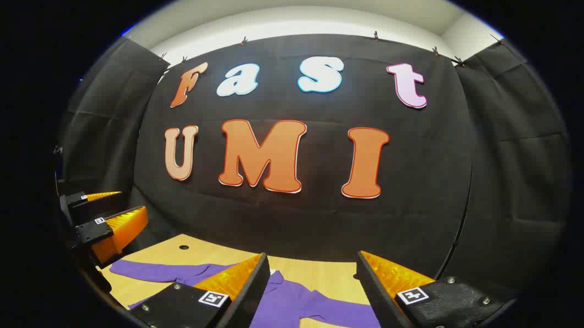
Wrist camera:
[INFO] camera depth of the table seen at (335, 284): 48.7 cm.
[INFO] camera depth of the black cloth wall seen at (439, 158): 55.3 cm.
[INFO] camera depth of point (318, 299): 38.2 cm.
